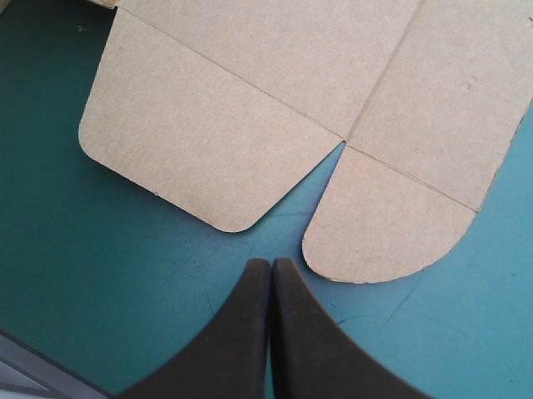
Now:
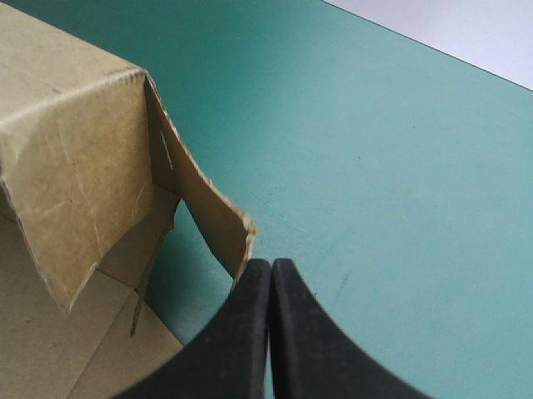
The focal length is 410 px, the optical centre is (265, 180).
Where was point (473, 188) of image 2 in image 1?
out of view
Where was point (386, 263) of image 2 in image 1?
out of view
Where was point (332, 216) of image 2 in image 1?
out of view
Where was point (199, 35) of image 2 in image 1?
out of view
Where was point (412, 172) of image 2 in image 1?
out of view
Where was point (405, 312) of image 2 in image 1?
out of view
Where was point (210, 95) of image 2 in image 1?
out of view
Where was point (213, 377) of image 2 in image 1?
on the gripper
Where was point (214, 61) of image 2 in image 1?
out of view
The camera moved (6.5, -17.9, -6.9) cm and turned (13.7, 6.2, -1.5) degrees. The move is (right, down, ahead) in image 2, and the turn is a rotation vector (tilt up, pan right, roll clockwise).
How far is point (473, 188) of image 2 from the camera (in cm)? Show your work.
Match in image 1: out of view, so can't triangulate
Depth by eye ≈ 49.2 cm
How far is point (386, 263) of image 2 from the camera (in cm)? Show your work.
Match in image 1: out of view, so can't triangulate
Depth by eye ≈ 44.5 cm
